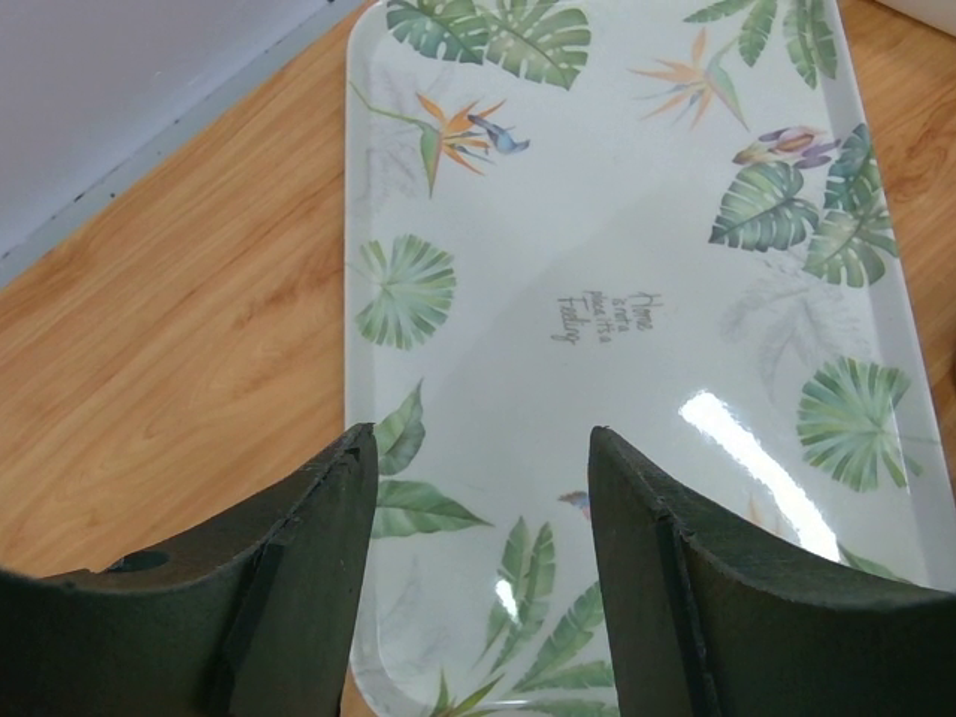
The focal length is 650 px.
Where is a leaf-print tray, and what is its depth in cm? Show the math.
Pixel: (626, 269)
Endpoints: (347, 361), (917, 348)
Size in pixels = √((917 − 347)² + (361 − 348)²) = 570 px
True size ≈ 31.1 cm
Depth = focal length × true size ÷ size in pixels = 650 × 31.1 ÷ 570 = 35.5 cm
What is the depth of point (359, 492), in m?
0.125
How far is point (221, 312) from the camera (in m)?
0.398
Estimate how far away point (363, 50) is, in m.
0.427
